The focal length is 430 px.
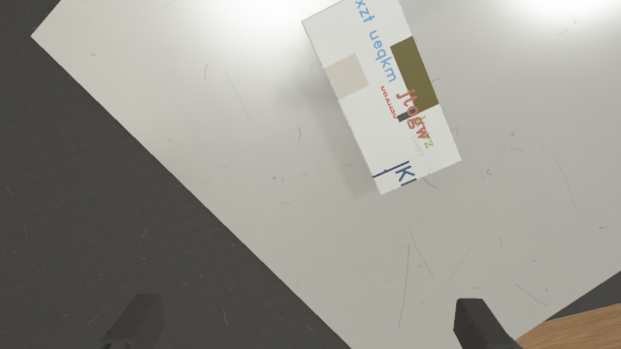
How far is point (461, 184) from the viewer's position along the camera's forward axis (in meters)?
0.29

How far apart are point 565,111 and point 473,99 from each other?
59 millimetres

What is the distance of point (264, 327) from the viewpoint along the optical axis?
0.33m

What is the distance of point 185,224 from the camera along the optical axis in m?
0.31

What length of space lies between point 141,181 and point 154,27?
10.4 cm

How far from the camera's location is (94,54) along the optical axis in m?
0.28

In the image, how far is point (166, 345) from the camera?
1.121ft

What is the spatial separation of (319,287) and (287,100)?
0.456 ft

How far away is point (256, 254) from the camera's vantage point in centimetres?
31.3

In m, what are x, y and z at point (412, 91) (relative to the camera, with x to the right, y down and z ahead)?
(0.061, -0.049, 0.256)

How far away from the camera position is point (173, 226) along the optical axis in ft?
1.02

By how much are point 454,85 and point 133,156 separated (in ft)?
0.72

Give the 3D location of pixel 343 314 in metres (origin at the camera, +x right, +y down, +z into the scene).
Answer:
(0.024, 0.106, 0.325)

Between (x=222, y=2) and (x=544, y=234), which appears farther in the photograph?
(x=544, y=234)

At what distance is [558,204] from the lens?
0.967ft

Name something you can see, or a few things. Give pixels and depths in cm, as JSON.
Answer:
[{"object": "box", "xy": [382, 89], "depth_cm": 25.6}]

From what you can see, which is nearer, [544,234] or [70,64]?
[70,64]

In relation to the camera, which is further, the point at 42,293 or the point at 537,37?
the point at 42,293
